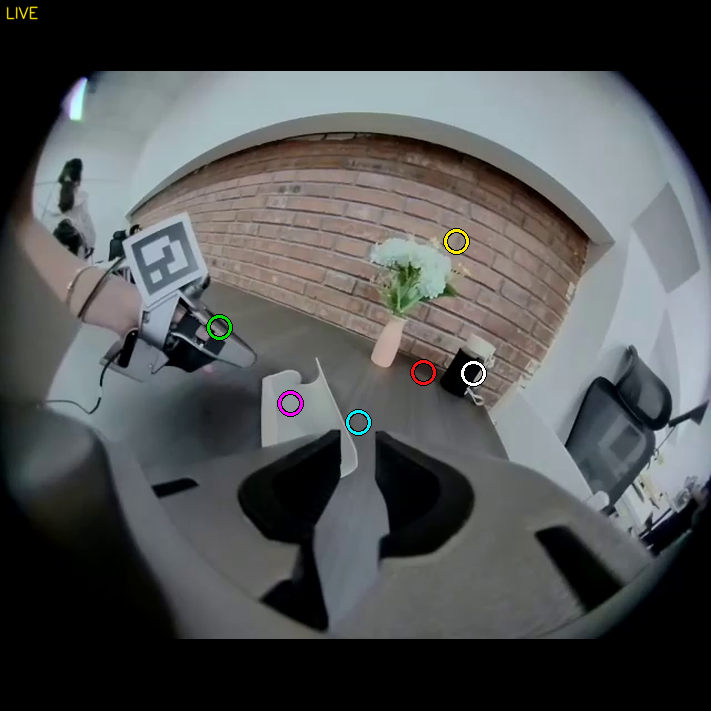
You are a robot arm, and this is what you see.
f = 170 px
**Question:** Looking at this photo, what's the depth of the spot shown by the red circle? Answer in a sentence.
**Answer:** The range from the camera to the spot shown by the red circle is 0.462 m.

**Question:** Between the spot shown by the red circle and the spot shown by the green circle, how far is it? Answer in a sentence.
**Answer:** A string stretched from the spot shown by the green circle to the spot shown by the red circle would measure 0.470 m.

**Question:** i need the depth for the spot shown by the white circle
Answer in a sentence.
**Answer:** Relative to the camera, the spot shown by the white circle sits at a depth of 0.352 m.

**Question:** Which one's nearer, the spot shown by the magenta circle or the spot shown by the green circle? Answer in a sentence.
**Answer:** Of the spot shown by the magenta circle and the spot shown by the green circle, nearest the camera position is the spot shown by the green circle.

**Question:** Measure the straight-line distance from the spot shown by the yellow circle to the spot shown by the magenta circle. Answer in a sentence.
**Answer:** A straight line from the spot shown by the yellow circle to the spot shown by the magenta circle would be 0.572 m long.

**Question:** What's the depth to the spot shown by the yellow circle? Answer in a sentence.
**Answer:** Looking through the camera, the spot shown by the yellow circle is about 0.393 m away.

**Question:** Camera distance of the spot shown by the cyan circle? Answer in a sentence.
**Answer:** Looking through the camera, the spot shown by the cyan circle is about 0.238 m away.

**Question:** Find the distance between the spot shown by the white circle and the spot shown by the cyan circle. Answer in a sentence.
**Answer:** The straight-line distance between the spot shown by the white circle and the spot shown by the cyan circle is 0.304 m.

